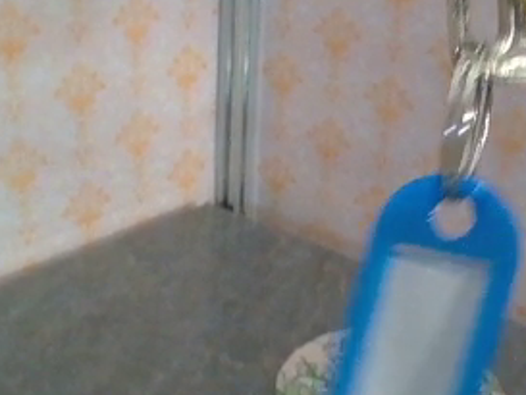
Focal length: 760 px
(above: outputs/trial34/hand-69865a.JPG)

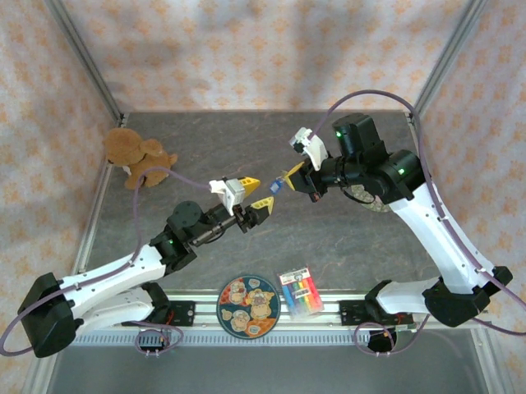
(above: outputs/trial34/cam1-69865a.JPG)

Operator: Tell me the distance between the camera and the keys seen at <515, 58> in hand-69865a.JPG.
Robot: 10.3 cm
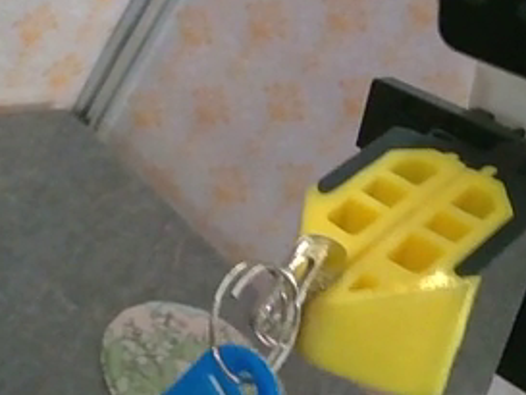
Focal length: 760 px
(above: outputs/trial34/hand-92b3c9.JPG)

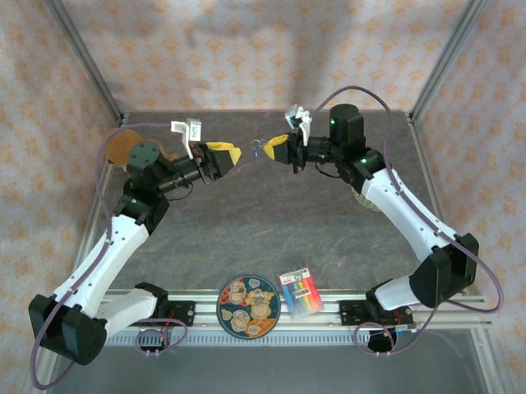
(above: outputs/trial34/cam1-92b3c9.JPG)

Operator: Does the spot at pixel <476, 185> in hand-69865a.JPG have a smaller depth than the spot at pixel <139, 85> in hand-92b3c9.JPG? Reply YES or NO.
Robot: YES
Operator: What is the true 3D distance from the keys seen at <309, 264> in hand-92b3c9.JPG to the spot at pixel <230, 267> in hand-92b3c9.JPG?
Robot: 67.8 cm
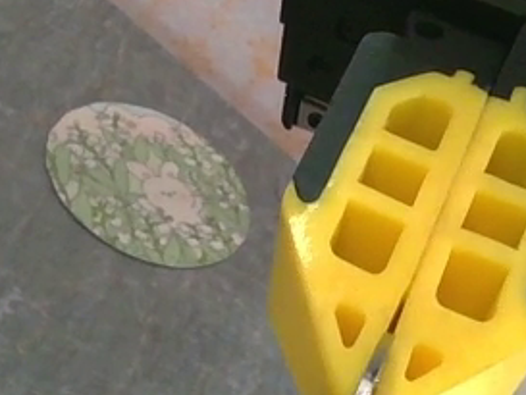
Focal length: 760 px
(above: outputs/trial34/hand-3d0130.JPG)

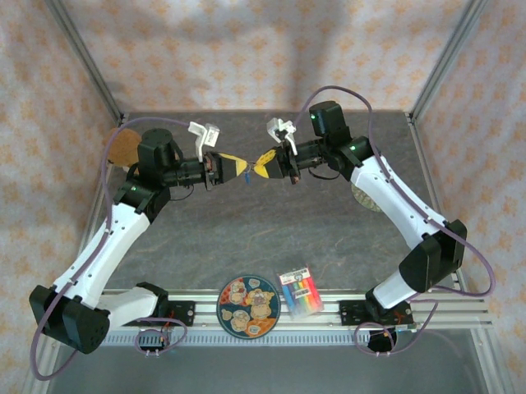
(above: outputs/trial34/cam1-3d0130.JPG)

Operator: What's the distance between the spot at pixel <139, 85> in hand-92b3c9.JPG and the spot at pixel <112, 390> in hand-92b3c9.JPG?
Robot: 44.9 cm
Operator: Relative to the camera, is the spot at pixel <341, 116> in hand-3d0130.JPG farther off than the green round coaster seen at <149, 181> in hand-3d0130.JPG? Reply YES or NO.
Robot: NO
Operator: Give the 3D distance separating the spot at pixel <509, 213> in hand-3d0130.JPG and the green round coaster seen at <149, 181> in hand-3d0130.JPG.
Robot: 53.7 cm
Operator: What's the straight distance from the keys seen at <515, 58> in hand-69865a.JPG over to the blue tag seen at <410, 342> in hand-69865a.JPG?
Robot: 4.3 cm
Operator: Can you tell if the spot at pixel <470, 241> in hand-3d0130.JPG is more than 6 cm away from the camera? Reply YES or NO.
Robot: YES
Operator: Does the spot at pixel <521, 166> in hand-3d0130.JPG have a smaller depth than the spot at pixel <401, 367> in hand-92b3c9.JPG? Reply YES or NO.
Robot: YES
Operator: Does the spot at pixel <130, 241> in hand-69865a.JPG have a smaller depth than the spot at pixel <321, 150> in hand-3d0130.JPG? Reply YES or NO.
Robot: NO
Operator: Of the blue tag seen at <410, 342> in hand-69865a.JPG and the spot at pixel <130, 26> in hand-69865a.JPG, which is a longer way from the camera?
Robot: The spot at pixel <130, 26> in hand-69865a.JPG
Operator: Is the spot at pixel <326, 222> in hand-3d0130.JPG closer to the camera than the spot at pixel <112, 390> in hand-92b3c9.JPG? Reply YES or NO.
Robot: YES
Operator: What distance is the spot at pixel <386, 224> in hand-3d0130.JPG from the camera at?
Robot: 12.6 cm
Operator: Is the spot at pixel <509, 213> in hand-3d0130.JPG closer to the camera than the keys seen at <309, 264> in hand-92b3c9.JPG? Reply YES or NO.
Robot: YES
